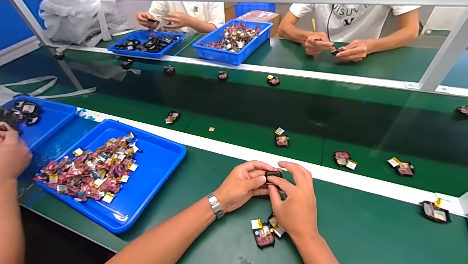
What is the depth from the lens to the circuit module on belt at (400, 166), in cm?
51.1
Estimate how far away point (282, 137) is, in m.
0.592
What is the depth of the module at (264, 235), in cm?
43.4
